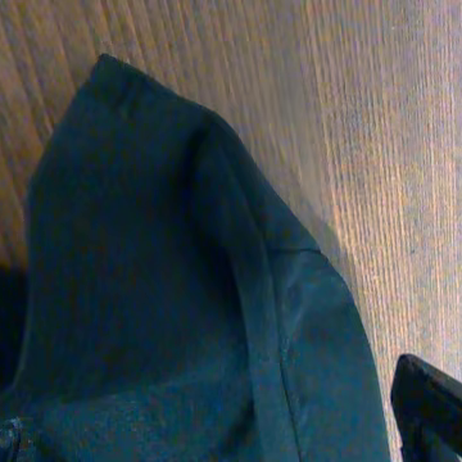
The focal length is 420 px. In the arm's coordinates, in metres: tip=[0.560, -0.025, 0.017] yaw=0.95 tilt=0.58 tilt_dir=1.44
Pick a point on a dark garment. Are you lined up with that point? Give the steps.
Dark garment: pixel (176, 348)
Spot straight below the gripper: (177, 343)
Error right in the image ≈ 0.000 m
Error up in the image ≈ -0.001 m
Image right, in the arm's axes = (cos(yaw), sin(yaw)) = (cos(0.95), sin(0.95)) = (0.582, 0.813)
Image up, in the arm's axes = (-sin(yaw), cos(yaw)) = (-0.813, 0.582)
Move = error right * image right + error up * image up = 0.000 * (0.582, 0.813) + (-0.001) * (-0.813, 0.582) = (0.001, -0.001) m
New position = tip + move = (0.560, -0.025) + (0.001, -0.001) = (0.561, -0.026) m
Length of the move = sqrt(0.001^2 + (-0.001)^2) = 0.001 m
Lined up (within 0.02 m)? 0.001 < 0.02, so yes
